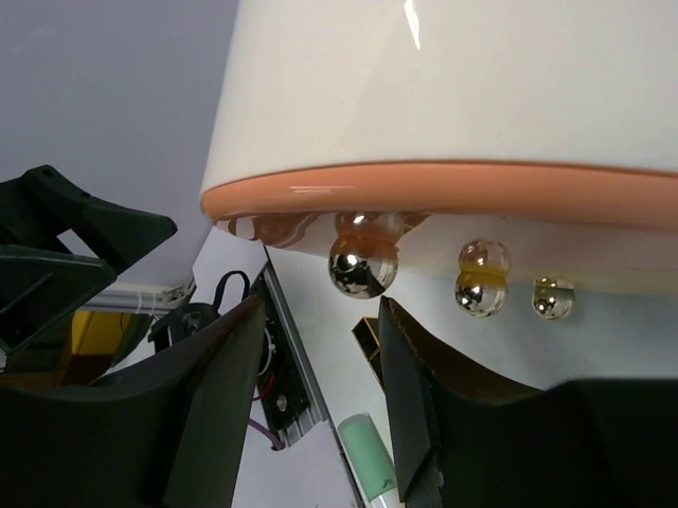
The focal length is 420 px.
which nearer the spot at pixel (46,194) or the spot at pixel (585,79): The spot at pixel (585,79)
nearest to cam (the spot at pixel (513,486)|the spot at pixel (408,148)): The spot at pixel (513,486)
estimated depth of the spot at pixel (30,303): 243mm
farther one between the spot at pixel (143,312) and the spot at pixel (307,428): The spot at pixel (143,312)
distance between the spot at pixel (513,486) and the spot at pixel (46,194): 355mm
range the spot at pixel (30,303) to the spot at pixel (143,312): 584mm
